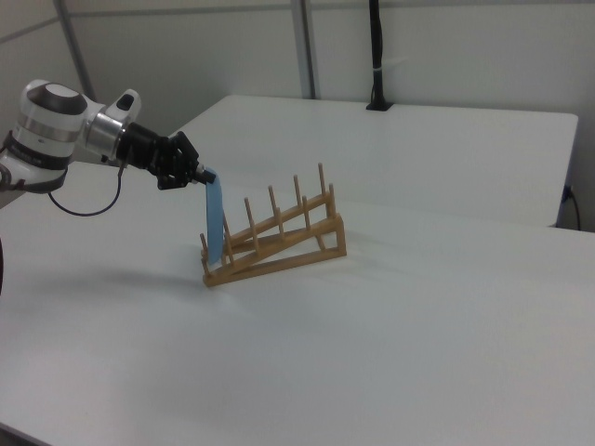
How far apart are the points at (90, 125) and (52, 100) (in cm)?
10.1
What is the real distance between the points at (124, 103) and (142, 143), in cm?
8.1
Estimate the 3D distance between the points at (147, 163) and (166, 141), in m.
0.06
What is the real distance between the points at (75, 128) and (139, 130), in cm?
12.1
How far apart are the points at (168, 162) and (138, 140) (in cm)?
6.6
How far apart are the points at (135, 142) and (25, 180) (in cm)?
19.7
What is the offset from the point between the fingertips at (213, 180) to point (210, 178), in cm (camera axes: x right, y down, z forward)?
-0.3, -0.3, -1.2
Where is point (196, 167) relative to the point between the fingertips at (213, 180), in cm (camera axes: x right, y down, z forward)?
-2.8, -2.3, -1.9
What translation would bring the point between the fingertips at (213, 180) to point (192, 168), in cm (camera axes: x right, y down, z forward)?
-3.4, -2.1, -2.4
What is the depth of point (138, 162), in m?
1.03
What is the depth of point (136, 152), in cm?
101.9
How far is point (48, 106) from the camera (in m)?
0.90
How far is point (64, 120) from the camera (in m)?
0.92
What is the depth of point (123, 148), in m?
1.02
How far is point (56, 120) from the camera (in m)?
0.91
